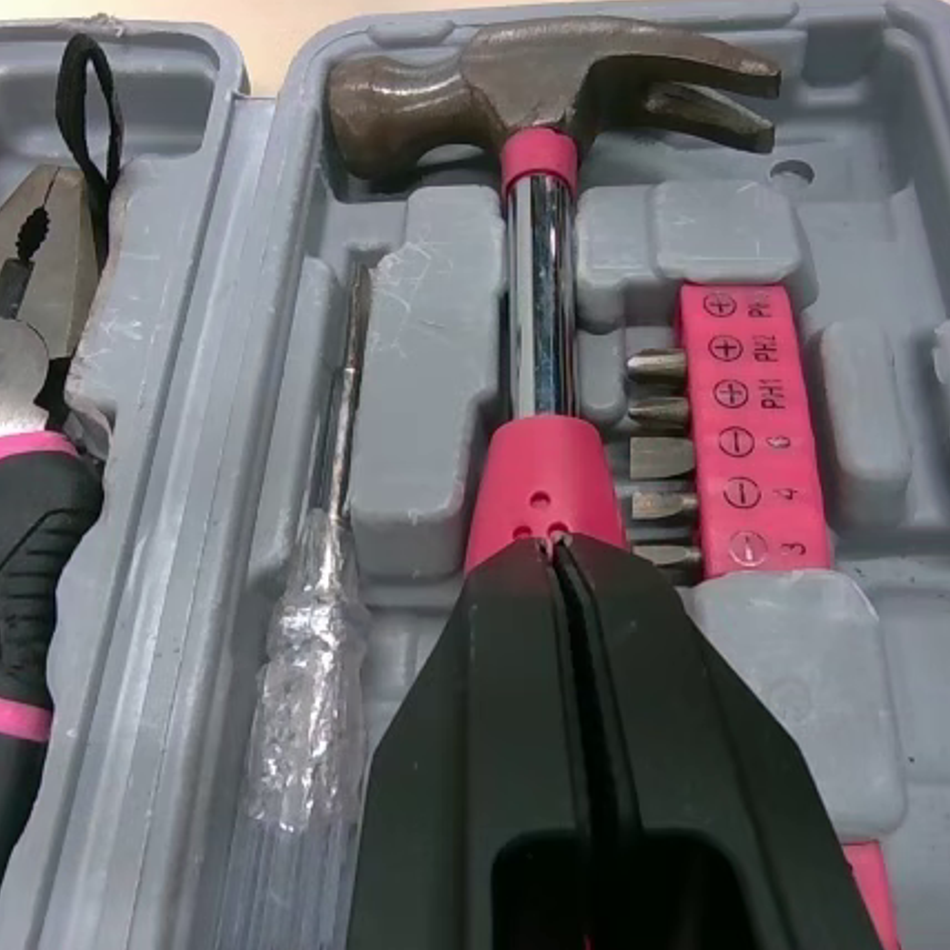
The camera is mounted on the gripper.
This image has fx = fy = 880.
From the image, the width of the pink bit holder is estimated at 0.6 inches.
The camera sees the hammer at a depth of 5.2 inches.
